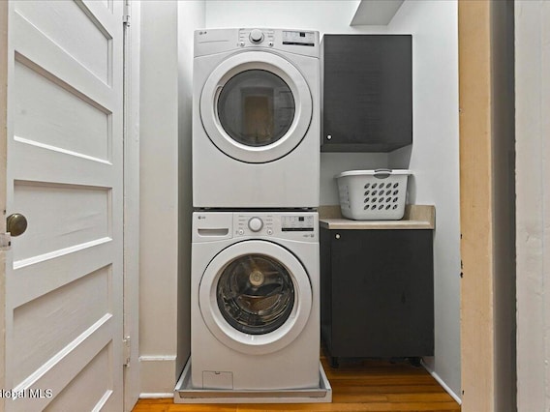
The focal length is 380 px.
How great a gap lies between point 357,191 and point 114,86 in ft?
4.38

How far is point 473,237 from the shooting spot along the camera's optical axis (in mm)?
463

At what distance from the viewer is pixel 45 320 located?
3.16 ft

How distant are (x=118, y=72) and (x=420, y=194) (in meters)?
1.60

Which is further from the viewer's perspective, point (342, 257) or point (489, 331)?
point (342, 257)

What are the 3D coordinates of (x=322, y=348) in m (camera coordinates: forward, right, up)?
(2.26, 0.28, -0.85)

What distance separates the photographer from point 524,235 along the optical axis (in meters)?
0.38

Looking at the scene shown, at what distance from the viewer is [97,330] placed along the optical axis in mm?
1251

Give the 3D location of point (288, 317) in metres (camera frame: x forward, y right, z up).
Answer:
(1.72, 0.06, -0.51)

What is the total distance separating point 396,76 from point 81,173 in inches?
69.9

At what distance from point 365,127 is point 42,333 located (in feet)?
6.05

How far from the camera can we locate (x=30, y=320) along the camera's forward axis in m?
0.89

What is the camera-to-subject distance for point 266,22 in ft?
8.33

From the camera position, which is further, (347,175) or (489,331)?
(347,175)

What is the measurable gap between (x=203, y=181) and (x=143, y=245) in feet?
1.30

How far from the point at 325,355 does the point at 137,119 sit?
162 centimetres

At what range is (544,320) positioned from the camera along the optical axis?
0.36 meters

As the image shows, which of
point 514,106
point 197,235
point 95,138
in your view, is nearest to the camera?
point 514,106

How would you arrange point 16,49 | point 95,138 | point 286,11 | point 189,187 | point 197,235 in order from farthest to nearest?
point 286,11
point 189,187
point 197,235
point 95,138
point 16,49

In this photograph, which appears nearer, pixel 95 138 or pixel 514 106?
pixel 514 106

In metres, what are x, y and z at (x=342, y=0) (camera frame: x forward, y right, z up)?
(2.53, 0.44, 1.36)

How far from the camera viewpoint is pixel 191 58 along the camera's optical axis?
2.08 m

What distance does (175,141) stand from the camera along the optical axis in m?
1.72
